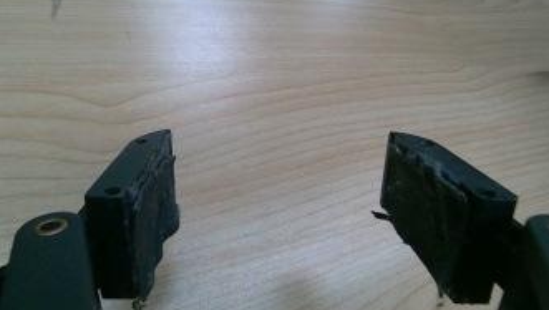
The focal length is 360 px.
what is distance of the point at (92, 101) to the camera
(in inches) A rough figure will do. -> 6 inches.
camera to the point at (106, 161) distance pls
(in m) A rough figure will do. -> 0.13 meters.
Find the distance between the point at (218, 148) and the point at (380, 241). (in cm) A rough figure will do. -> 7 centimeters.
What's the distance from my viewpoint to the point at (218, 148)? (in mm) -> 147 millimeters.
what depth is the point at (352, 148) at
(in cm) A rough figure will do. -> 17 centimeters.
